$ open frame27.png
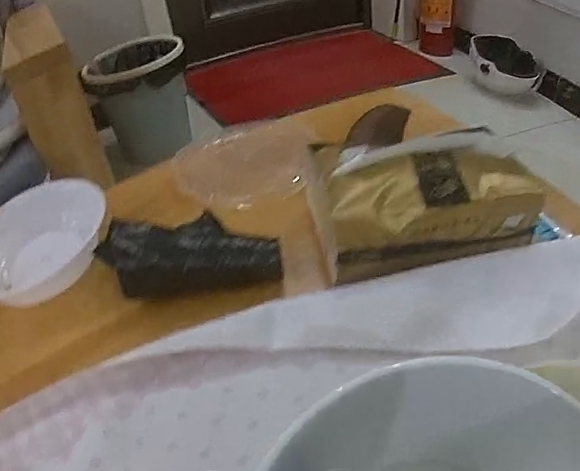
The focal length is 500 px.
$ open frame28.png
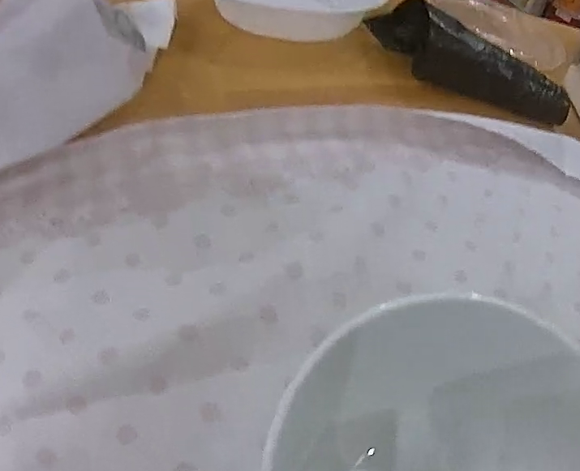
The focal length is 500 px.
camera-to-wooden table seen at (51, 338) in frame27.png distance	344 millimeters
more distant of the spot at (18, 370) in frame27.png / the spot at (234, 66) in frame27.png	the spot at (234, 66) in frame27.png
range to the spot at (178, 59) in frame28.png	310 millimeters
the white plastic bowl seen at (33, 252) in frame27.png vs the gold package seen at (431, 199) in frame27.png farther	the white plastic bowl
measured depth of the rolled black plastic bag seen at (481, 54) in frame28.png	306 millimeters
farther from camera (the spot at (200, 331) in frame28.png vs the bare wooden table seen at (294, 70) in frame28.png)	the bare wooden table seen at (294, 70) in frame28.png
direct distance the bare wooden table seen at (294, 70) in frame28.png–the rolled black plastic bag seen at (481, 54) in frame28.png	125 millimeters
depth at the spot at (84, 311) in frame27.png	360 millimeters
